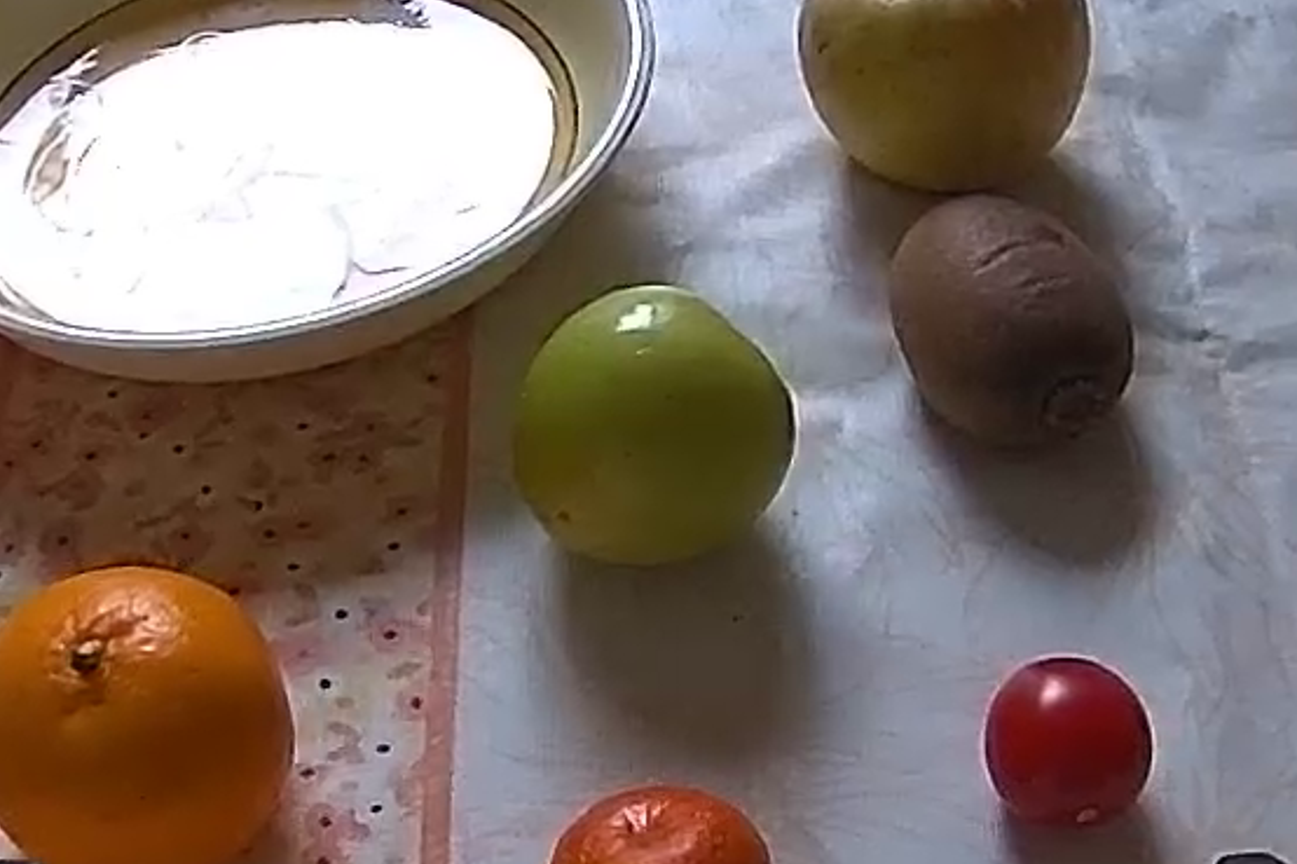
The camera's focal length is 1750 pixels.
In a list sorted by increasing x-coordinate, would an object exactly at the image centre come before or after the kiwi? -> before
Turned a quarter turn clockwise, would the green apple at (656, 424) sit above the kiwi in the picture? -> yes
